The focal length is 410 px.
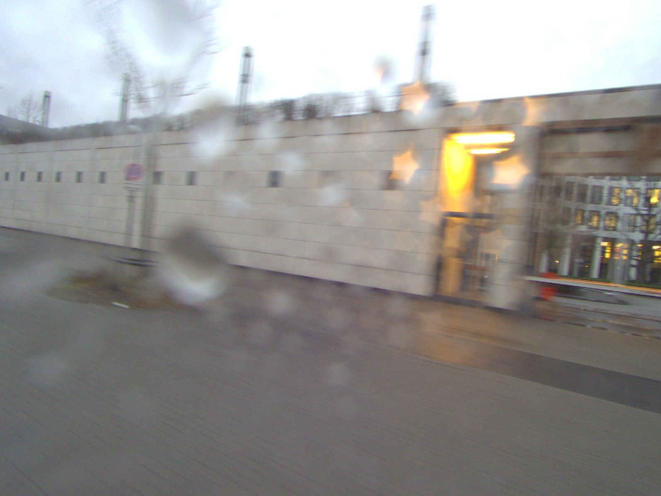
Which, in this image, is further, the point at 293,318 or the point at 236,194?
the point at 236,194

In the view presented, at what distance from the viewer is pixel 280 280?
13.7 meters

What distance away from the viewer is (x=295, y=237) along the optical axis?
14708 mm

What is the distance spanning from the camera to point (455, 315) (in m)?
9.41

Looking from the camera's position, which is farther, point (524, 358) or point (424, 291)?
point (424, 291)

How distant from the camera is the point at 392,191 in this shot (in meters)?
12.8

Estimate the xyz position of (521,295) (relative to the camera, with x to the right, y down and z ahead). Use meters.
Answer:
(5.04, 1.20, 10.58)

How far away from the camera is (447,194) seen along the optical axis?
1266 cm

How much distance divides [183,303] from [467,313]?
6504 millimetres

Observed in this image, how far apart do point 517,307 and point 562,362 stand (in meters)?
5.07

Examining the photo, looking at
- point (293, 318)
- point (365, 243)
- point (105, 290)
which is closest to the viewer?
point (293, 318)

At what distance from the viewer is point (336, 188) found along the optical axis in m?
13.9

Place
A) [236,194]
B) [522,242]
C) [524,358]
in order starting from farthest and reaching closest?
[236,194] > [522,242] > [524,358]

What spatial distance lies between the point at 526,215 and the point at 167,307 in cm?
911

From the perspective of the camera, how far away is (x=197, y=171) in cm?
1786

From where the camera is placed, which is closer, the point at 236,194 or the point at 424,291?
the point at 424,291

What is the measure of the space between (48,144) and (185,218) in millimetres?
13946

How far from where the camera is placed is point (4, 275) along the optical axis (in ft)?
29.2

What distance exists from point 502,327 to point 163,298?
6.87m

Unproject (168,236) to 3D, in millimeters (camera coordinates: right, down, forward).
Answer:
(-7375, -486, 18769)

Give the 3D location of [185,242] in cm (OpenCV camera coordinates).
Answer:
(-635, -21, 1804)

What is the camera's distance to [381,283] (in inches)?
504

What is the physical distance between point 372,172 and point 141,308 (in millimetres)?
8393
